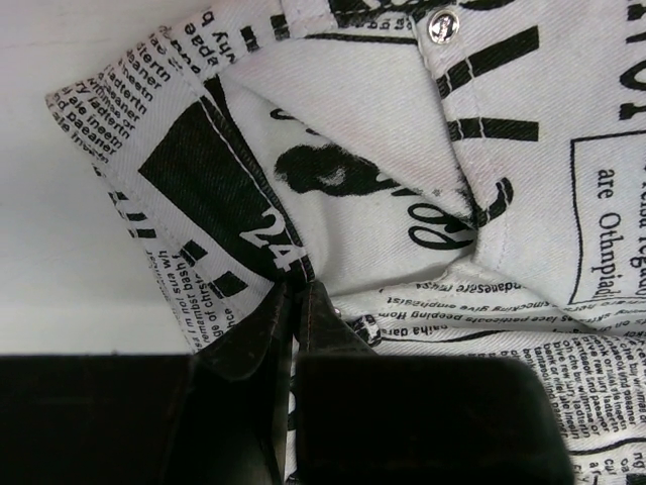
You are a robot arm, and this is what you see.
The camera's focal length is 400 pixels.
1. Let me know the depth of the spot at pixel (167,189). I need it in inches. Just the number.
5.1
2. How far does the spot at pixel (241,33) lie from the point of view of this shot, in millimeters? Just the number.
105
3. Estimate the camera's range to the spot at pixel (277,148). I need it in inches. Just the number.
4.9
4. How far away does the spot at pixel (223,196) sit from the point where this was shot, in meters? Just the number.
0.129
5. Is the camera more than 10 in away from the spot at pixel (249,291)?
no
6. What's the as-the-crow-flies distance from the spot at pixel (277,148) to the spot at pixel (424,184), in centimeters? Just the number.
4.7
